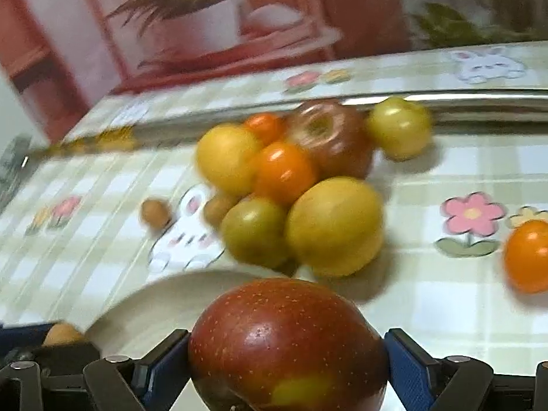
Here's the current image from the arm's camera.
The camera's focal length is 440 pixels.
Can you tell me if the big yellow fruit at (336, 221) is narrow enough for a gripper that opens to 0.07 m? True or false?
True

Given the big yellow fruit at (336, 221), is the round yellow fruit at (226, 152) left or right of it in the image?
Left

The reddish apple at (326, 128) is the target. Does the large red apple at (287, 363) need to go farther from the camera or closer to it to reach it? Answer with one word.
Farther

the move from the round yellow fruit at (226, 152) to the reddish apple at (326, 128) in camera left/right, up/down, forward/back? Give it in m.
Right by 0.072 m, up by 0.009 m and back by 0.038 m

